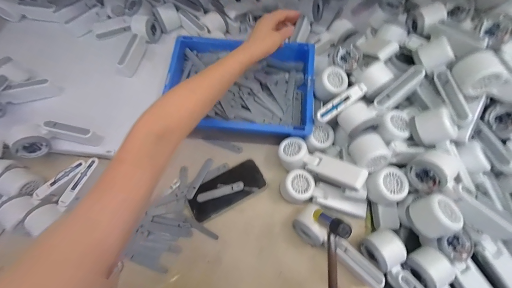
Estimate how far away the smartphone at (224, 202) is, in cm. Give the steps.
Edge pixels: (190, 209), (260, 171)
Real size parallel to the image plane ≈ 16.2 cm
Size in the image = √((260 - 190)² + (209 - 171)²) = 80 px
Focal length ≈ 240 px
Distance from the camera = focal length · real size / size in the image = 240 · 16.2 / 80 = 48.6 cm
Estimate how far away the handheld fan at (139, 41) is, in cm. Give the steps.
Edge pixels: (150, 16), (130, 77)
Real size parallel to the image plane ≈ 16.0 cm
Size in the image = √((150 - 130)² + (77 - 16)²) = 64 px
Distance from the camera = focal length · real size / size in the image = 240 · 16.0 / 64 = 60.0 cm
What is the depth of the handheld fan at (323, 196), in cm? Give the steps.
Edge pixels: (280, 182), (367, 203)
Real size parallel to the image plane ≈ 17.4 cm
Size in the image = √((367 - 280)² + (203 - 182)²) = 89 px
Distance from the camera = focal length · real size / size in the image = 240 · 17.4 / 89 = 46.9 cm
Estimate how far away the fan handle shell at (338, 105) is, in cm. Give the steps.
Edge pixels: (316, 119), (364, 85)
Real size parallel to the image plane ≈ 11.2 cm
Size in the image = √((364 - 316)² + (119 - 85)²) = 59 px
Distance from the camera = focal length · real size / size in the image = 240 · 11.2 / 59 = 45.6 cm
